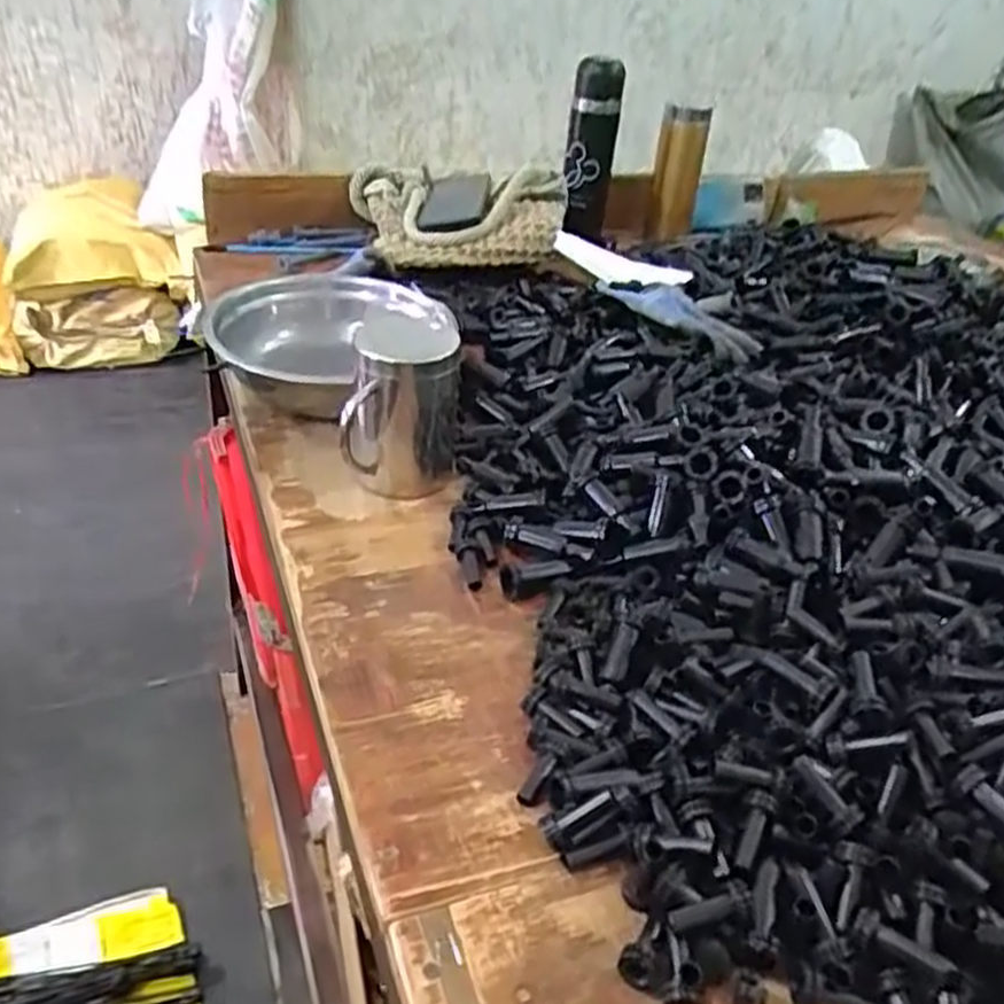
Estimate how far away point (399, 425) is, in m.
0.642
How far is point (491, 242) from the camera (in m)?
1.038
